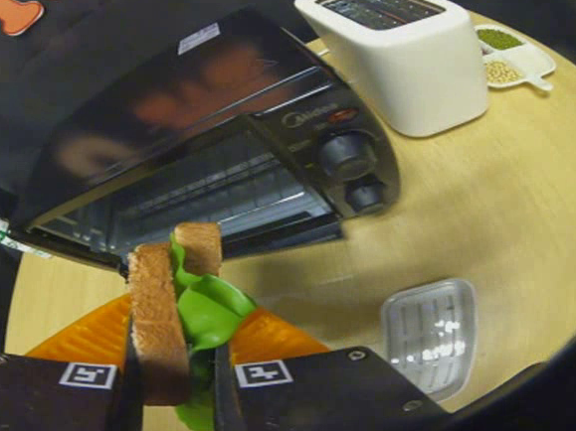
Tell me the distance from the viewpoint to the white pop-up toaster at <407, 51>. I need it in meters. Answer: about 0.219 m
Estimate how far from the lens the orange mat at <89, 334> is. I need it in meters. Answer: about 0.088 m
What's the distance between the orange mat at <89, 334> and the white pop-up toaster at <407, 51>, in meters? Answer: about 0.286 m
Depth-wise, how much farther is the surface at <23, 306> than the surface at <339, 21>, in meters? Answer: about 0.285 m
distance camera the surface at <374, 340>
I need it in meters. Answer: about 0.242 m
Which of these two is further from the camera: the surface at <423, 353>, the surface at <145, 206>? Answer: the surface at <145, 206>
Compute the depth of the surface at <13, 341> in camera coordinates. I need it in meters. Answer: about 0.486 m
